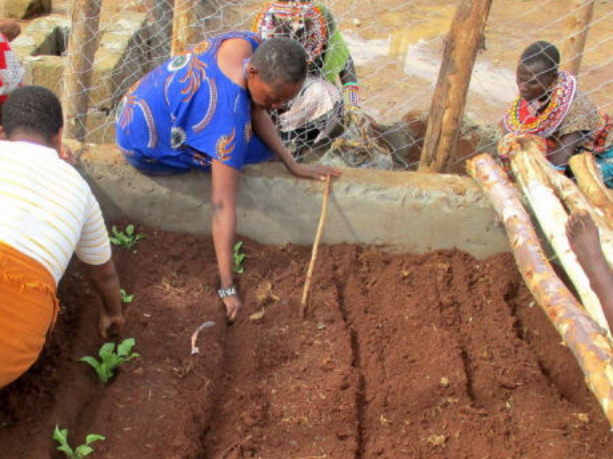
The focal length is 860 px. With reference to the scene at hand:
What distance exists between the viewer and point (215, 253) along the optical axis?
169 inches

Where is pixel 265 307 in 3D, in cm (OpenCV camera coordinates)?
(-19, 36, 396)

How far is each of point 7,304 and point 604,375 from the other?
1.99 meters

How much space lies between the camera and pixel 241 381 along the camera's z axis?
137 inches

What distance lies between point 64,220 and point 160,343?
972 millimetres

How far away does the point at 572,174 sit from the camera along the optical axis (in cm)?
465

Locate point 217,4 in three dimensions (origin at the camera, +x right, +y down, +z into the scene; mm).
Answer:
(-791, -2005, 7678)

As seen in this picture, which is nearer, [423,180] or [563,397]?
[563,397]

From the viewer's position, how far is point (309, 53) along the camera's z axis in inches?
202

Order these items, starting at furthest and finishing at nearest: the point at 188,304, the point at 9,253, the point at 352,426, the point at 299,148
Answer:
the point at 299,148 → the point at 188,304 → the point at 352,426 → the point at 9,253

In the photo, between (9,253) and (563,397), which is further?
(563,397)

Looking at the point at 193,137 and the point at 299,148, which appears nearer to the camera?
the point at 193,137

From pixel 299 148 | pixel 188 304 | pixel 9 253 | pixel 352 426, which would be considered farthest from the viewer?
pixel 299 148

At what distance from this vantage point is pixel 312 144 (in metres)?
5.26

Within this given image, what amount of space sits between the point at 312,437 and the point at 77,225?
45.7 inches

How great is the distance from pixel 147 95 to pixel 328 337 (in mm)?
1413

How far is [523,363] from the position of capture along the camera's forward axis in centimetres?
372

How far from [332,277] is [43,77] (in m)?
2.67

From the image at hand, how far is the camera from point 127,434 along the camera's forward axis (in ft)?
10.0

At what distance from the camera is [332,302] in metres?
3.98

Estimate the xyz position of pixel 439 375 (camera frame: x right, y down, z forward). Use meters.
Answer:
(0.54, 0.60, 3.55)

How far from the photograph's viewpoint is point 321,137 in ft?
17.1

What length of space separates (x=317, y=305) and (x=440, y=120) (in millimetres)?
1224
